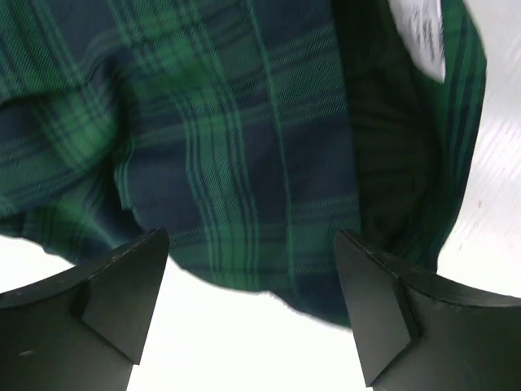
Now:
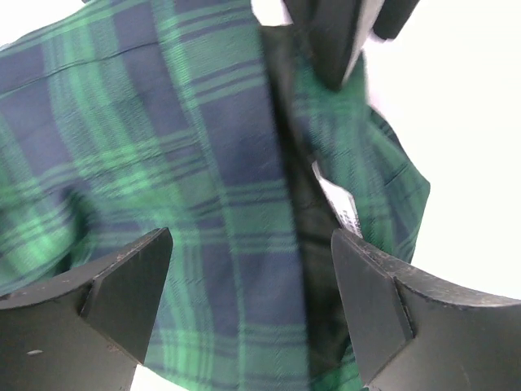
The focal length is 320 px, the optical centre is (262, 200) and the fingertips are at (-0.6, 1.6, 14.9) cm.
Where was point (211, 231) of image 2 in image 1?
[255, 109]
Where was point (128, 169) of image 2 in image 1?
[168, 37]
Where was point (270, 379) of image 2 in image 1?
[322, 254]
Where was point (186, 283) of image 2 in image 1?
[230, 170]
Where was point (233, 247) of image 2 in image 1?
[278, 120]
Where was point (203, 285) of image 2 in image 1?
[247, 171]
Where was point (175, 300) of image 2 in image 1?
[219, 191]
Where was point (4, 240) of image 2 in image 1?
[51, 131]
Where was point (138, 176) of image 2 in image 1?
[179, 45]
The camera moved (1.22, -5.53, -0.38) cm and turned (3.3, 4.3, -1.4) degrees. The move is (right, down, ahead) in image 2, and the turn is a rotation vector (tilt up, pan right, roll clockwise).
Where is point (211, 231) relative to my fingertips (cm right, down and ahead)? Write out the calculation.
In image 1: (255, 109)
Lens distortion: small
Without the rotation = (255, 109) rotated by (-3.3, -4.3, 1.4) degrees = (233, 128)
Disparity in y = 128 − 231 = -103 px
Pixels from centre = 128 − 200 = -72 px
Depth = (focal length × move down − pixels from centre × move ahead) ÷ disparity = (320 × (-5.53) − (-72) × (-0.38)) ÷ (-103) = (-1769.6 − 27.36) ÷ (-103) = -1796.96 ÷ (-103) = 17.4 cm
Right of the camera = (x − centre x) × depth ÷ focal length = (211 − 262) × 17.4 ÷ 320 = -2.8 cm
Down from the camera = (y − centre y) × depth ÷ focal length = (231 − 200) × 17.4 ÷ 320 = 1.7 cm
Offset = (right, down, depth) − fingertips = (-2.8, 1.7, 17.4) − (-0.6, 1.6, 14.9) = (-2.2, 0.1, 2.5) cm
Between the fingers? no
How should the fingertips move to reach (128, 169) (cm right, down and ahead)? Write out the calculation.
In image 1: (168, 37)
Lens distortion: small
Without the rotation = (168, 37) rotated by (-3.3, -4.3, 1.4) degrees = (148, 53)
Disparity in y = 53 − 169 = -116 px
Pixels from centre = 53 − 200 = -147 px
Depth = (focal length × move down − pixels from centre × move ahead) ÷ disparity = (320 × (-5.53) − (-147) × (-0.38)) ÷ (-116) = (-1769.6 − 55.86) ÷ (-116) = -1825.46 ÷ (-116) = 15.7 cm
Right of the camera = (x − centre x) × depth ÷ focal length = (128 − 262) × 15.7 ÷ 320 = -6.6 cm
Down from the camera = (y − centre y) × depth ÷ focal length = (169 − 200) × 15.7 ÷ 320 = -1.5 cm
Offset = (right, down, depth) − fingertips = (-6.6, -1.5, 15.7) − (-0.6, 1.6, 14.9) = (-6.0, -3.1, 0.8) cm
Between the fingers? no
